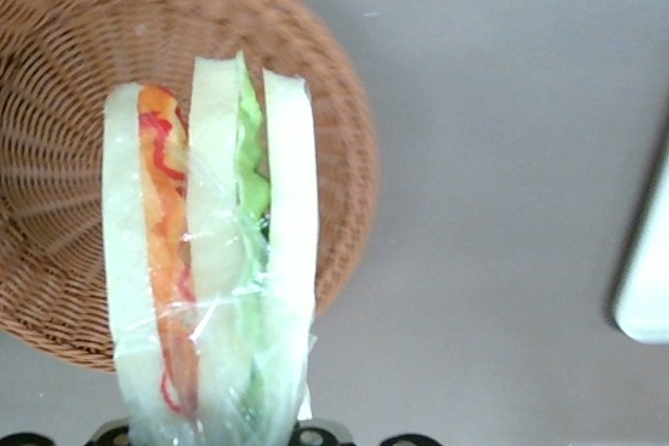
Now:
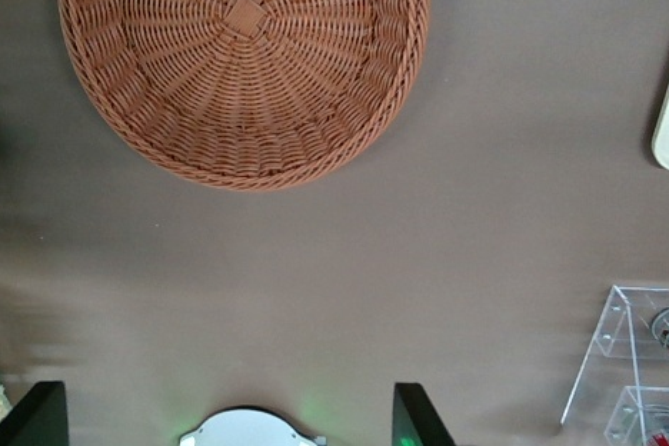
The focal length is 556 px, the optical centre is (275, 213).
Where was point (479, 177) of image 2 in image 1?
[428, 342]
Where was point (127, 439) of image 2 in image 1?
out of view
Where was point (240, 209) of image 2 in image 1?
hidden
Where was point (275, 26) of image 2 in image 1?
hidden
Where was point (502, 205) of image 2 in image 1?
[453, 370]
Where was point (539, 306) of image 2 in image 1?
out of view
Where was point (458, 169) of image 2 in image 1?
[404, 334]
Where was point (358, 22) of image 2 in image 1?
hidden
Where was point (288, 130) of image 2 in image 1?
hidden
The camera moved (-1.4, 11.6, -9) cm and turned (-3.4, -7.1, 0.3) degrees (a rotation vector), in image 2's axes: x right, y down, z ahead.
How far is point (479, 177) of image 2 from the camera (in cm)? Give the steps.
Same point in image 1: (428, 342)
Lens distortion: small
With the camera's turn undone = (428, 342) rotated by (3.4, 7.1, -0.3) degrees = (503, 311)
Shift in y = 311 − 177 = 134 px
Pixels from centre = 311 − 213 = 98 px
Depth = (focal length × move down − pixels from centre × move ahead) ÷ shift = (556 × 11.6 − 98 × (-9)) ÷ 134 = (6449.6 − (-882)) ÷ 134 = 7331.6 ÷ 134 = 54.7 cm
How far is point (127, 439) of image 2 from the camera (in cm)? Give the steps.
Same point in image 1: out of view, so can't triangulate
Estimated depth ≈ 78.0 cm
